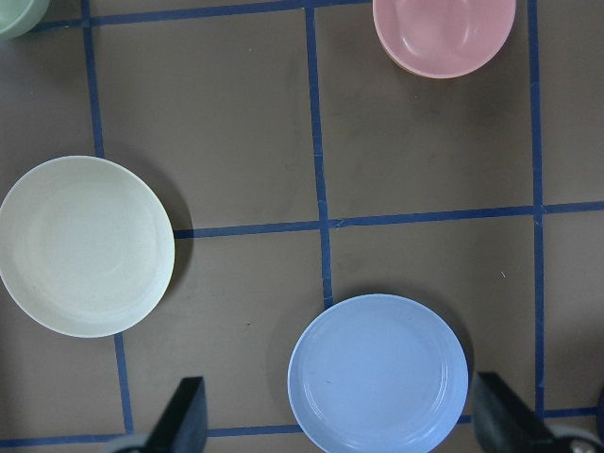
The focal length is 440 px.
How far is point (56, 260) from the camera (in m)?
0.500
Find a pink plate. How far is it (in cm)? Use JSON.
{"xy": [437, 38], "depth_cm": 46.8}
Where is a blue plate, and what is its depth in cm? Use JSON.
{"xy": [378, 373], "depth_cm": 51.0}
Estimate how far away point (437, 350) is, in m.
0.502
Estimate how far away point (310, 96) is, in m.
0.482
